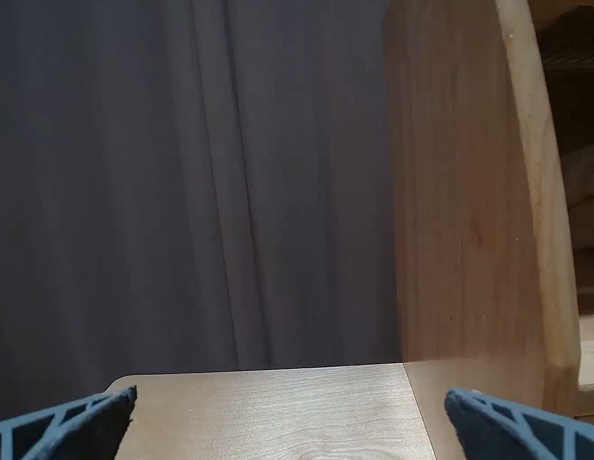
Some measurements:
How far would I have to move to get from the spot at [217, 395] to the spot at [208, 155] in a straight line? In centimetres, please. approx. 67.1 centimetres
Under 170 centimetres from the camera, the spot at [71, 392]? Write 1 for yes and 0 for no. 1
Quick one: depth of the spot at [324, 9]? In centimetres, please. approx. 98.7 centimetres
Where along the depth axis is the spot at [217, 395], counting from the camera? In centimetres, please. approx. 47.0 centimetres
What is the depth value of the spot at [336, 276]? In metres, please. approx. 1.046 metres
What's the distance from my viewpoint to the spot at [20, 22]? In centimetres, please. approx. 101.0 centimetres
